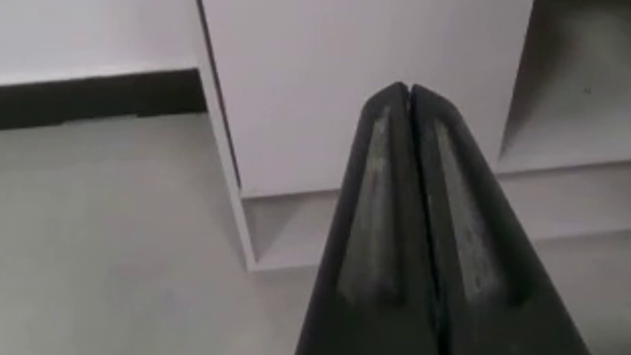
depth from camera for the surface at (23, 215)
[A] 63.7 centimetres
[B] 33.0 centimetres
A

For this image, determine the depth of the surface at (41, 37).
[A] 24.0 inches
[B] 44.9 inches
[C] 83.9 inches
A

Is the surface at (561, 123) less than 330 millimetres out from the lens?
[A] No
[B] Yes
A

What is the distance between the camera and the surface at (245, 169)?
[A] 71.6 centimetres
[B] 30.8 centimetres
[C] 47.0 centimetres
C

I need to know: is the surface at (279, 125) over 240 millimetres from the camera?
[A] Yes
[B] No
A

